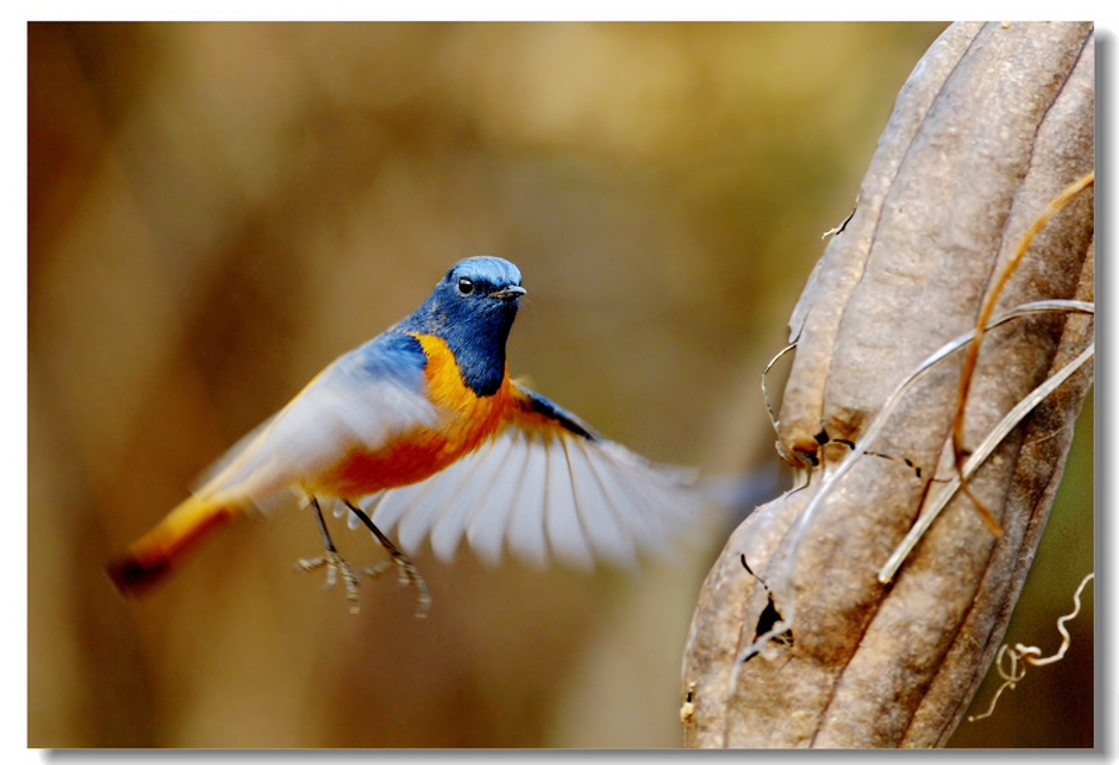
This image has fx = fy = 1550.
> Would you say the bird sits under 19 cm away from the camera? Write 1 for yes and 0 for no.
0
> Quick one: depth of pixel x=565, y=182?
46.7 cm
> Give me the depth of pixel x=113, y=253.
44.0 cm
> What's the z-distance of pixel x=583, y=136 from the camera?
46.9 cm
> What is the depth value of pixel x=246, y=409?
43.1 cm
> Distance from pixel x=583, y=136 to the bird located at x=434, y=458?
11.8 cm
